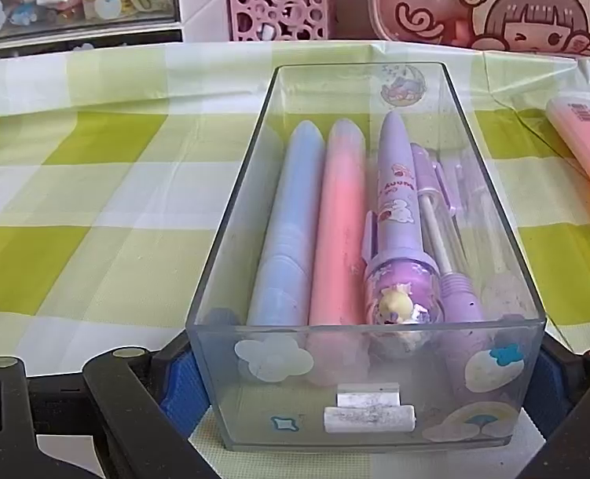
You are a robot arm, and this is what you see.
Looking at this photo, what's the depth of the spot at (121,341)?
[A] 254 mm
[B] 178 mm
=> [B]
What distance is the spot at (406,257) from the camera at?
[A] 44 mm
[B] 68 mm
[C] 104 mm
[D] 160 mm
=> [D]
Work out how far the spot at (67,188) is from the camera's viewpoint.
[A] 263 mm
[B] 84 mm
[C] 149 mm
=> [A]
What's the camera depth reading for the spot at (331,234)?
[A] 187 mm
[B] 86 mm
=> [A]
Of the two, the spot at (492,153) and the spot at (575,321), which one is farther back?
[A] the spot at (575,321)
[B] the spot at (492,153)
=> [B]
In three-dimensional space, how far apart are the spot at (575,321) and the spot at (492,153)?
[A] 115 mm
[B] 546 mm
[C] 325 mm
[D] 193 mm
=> [A]
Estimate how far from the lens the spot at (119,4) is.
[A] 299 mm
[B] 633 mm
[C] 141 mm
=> [A]
